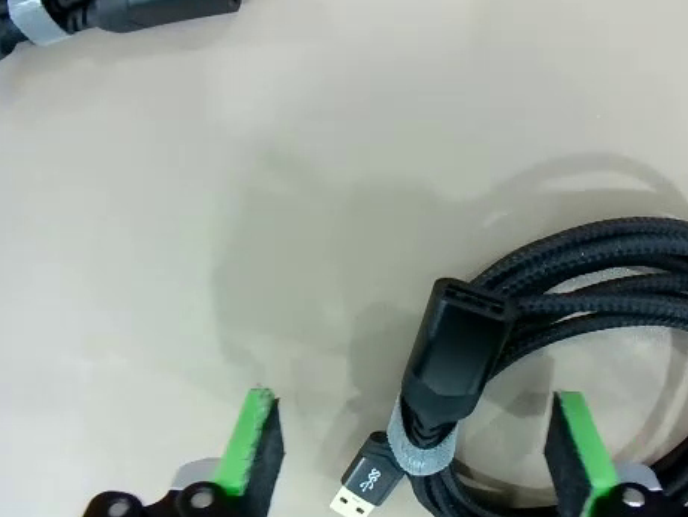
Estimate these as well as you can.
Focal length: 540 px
1. Tell me the distance from the camera to the spot at (557, 238).
about 11.8 cm
2. Tell me the distance from the camera to the spot at (41, 260).
about 14.7 cm
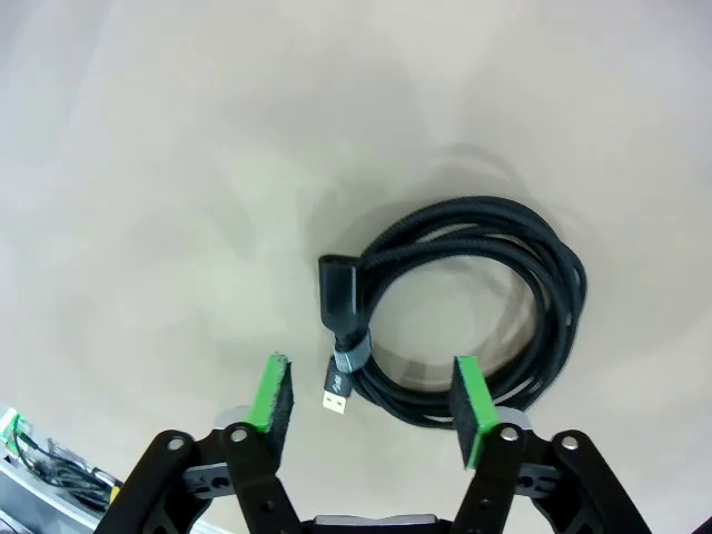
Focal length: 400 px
3. Tell me the distance from the camera to the spot at (49, 383).
about 23.5 cm
4. Tell me the distance from the camera to the spot at (327, 439).
about 23.5 cm
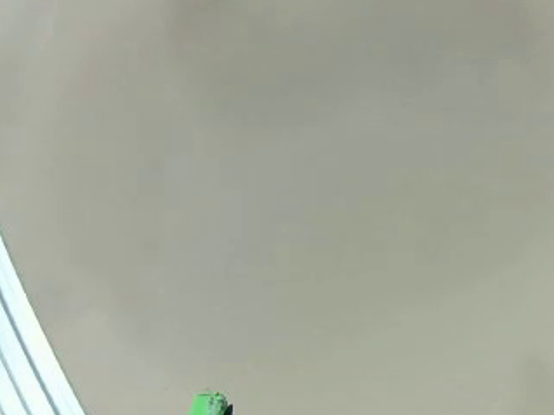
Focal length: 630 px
5. Tell me the distance from the camera to the spot at (18, 35).
about 45.3 cm
6. Tell me the distance from the camera to the spot at (466, 407).
about 36.0 cm
